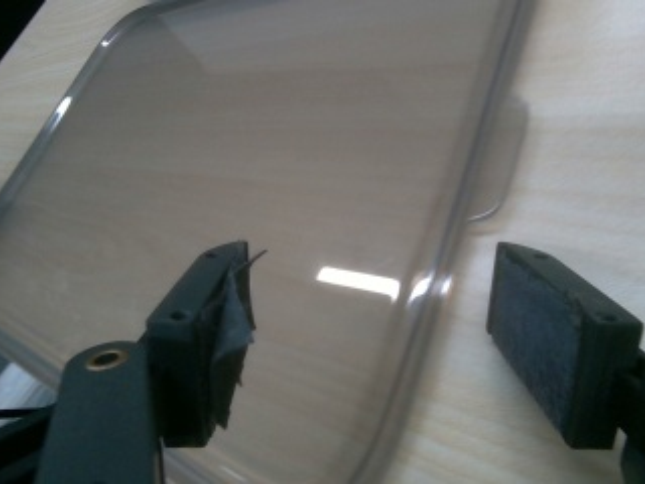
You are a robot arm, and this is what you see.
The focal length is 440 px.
(1) Distance of the lid seen at column 256, row 152 from the lens in centimeters? Write numbers in words.
Solution: nineteen centimetres
(2) In this photo, does the spot at column 591, row 396 lie less than 3.1 centimetres from the point the shot was taken from?
Solution: nope
(3) How much farther from the camera is the spot at column 210, row 103 than the spot at column 170, row 339 in centimeters? Write numbers in words.
Solution: sixteen centimetres
(4) Which of these is closer to the viewer: the spot at column 256, row 180 or the spot at column 484, row 313?
Solution: the spot at column 484, row 313
